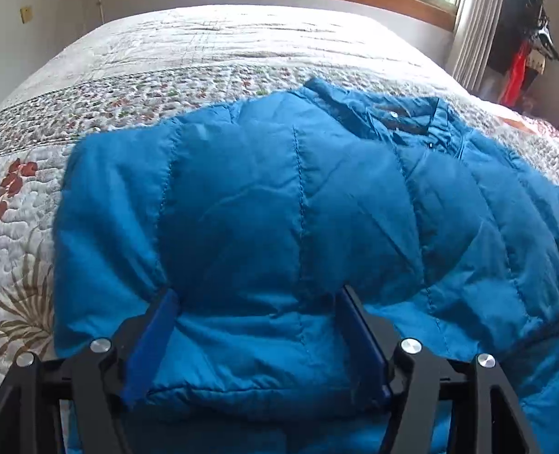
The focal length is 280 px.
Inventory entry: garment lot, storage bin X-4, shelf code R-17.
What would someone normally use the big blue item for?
It is a padded jacket, normally worn to keep warm in cold weather.
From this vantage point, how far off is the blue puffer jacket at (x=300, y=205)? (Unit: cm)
The blue puffer jacket at (x=300, y=205) is at a depth of 12.4cm.
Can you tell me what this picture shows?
A blue quilted jacket is laid out on a bed with a patterned bedspread, with black gripper parts with blue fingertips at the bottom of the view.
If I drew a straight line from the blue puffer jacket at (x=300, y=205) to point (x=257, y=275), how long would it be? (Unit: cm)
As the crow flies, the blue puffer jacket at (x=300, y=205) to point (x=257, y=275) is 3.6cm.
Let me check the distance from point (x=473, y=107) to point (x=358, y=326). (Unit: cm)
distance from point (x=473, y=107) to point (x=358, y=326) is roughly 46.0cm
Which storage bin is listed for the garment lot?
Bin X-4
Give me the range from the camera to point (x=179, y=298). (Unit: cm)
The image puts point (x=179, y=298) at a depth of 11.2cm.
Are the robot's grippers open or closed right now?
The grippers look open, with their fingers spread apart.
